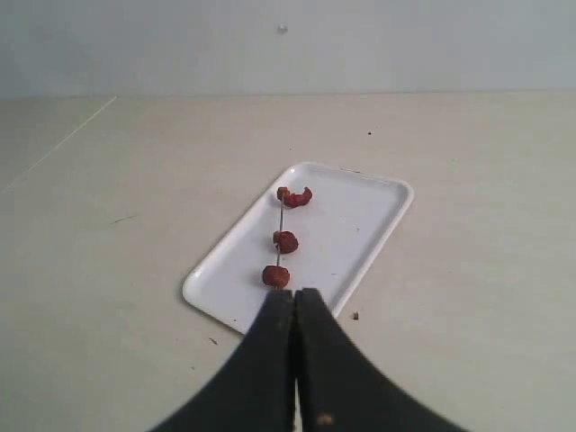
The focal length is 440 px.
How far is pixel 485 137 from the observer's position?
57.6 cm

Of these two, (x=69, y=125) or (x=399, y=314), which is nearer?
(x=399, y=314)

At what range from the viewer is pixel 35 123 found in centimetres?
107.8

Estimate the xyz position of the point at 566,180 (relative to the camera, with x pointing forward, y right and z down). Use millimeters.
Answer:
(487, 304, -19)

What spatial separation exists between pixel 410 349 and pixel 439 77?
429mm

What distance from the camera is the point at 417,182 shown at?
55.1 centimetres

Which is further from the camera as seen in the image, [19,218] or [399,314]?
[19,218]

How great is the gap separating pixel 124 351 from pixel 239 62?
0.533 metres

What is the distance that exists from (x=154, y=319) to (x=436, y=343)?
0.307 metres

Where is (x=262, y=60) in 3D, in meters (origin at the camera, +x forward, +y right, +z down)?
(0.786, -0.043, -0.243)

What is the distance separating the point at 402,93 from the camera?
2.324 ft

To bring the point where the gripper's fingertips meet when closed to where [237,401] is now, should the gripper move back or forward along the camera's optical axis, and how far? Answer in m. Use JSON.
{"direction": "back", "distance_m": 0.051}

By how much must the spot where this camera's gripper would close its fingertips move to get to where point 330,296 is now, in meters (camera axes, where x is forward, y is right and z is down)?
(0.341, 0.044, 0.068)

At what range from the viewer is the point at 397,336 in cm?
41.0

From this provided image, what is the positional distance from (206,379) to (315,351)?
0.390 m

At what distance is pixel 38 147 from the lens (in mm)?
967

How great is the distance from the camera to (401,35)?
0.645m

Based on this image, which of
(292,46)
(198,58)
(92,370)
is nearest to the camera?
(92,370)

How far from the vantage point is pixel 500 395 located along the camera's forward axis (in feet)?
1.148

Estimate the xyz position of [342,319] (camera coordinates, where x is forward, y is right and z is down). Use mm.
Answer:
(440, 55, 119)

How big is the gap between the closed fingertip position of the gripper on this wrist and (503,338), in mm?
330

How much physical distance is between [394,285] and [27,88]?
114.3 centimetres

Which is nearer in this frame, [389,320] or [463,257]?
[389,320]

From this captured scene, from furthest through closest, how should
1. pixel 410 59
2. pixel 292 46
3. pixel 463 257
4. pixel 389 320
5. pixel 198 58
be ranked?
pixel 198 58 > pixel 292 46 > pixel 410 59 > pixel 463 257 > pixel 389 320

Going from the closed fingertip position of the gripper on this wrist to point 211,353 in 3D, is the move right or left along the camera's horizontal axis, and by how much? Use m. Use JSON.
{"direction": "left", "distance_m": 0.079}

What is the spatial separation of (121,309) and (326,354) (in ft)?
1.681

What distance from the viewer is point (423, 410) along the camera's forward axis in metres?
0.065
